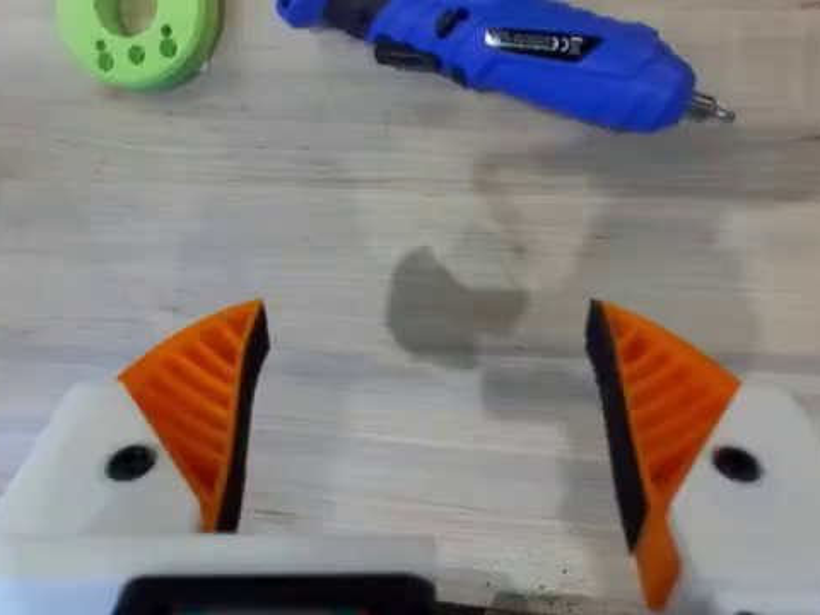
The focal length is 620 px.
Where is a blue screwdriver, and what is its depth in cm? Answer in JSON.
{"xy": [579, 62], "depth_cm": 28.1}
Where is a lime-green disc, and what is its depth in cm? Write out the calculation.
Pixel: (151, 60)
Edge pixels: (67, 44), (212, 44)
Size in pixels = 212 − 67 = 145 px
Physical size ≈ 8.0 cm
Distance = focal length × physical size ÷ size in pixels = 620 × 8.0 ÷ 145 = 34.2 cm
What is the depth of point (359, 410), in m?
0.37
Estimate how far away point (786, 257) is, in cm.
31.6
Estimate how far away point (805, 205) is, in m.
0.31
